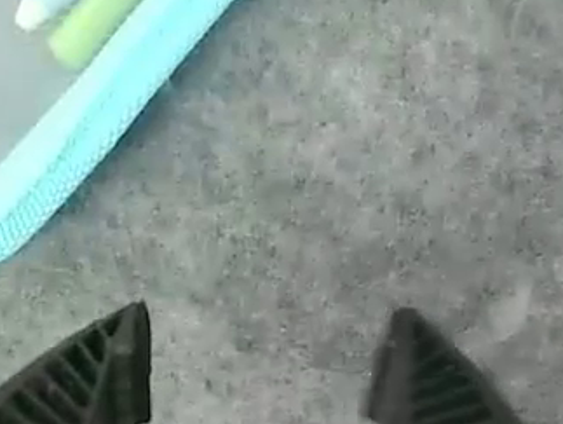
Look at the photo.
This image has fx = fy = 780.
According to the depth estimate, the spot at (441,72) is 18.8cm from the camera.
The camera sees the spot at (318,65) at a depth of 18.2cm.
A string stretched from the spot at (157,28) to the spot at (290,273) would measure 6.3cm.
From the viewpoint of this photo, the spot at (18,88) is 16.9cm away.
